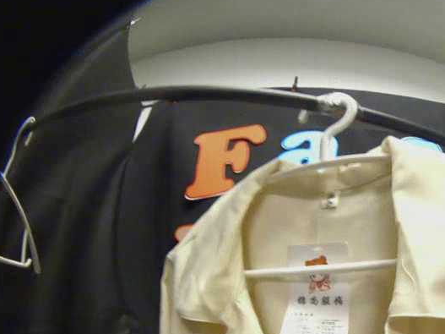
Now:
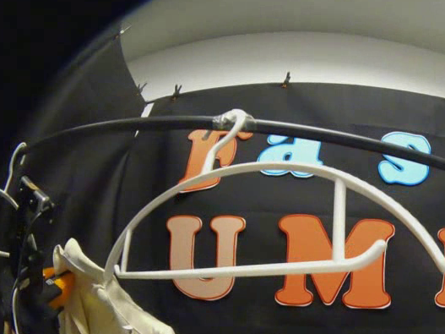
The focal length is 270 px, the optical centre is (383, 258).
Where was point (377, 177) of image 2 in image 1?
hidden
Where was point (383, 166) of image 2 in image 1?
hidden
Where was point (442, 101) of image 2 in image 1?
out of view
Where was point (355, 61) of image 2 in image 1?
[350, 67]
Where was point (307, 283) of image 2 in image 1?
hidden
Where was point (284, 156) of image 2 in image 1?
[301, 161]
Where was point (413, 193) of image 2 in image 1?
hidden
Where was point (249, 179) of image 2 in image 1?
hidden
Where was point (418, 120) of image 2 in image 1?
[425, 125]
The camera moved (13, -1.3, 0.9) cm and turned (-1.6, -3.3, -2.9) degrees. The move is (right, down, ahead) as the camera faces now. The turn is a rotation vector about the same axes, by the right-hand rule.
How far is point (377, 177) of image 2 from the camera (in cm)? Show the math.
Same point in image 1: hidden, so can't triangulate
Estimated depth: about 95.3 cm
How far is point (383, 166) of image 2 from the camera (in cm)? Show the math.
Same point in image 1: hidden, so can't triangulate
Estimated depth: about 94.7 cm
